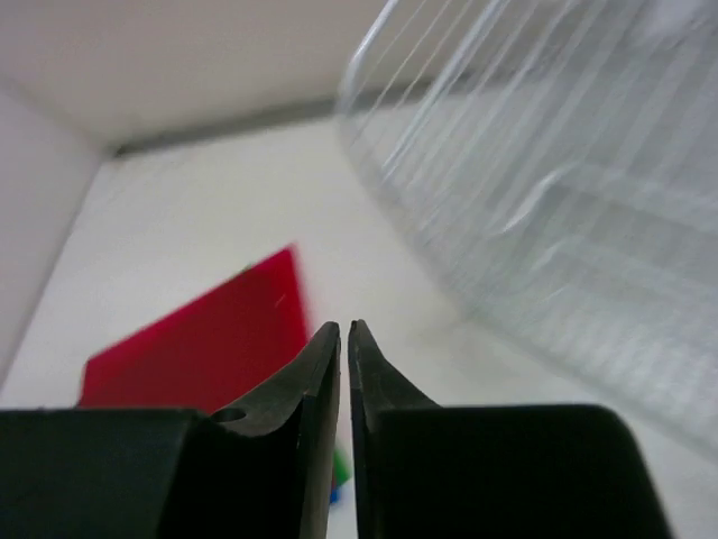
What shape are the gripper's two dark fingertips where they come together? Tapered, narrowing to points
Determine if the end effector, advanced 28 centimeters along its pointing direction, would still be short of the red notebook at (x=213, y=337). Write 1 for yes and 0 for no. 0
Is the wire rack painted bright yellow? No, the wire rack is white.
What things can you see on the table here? A flat red item and a wire rack
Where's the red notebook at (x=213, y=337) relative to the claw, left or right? left
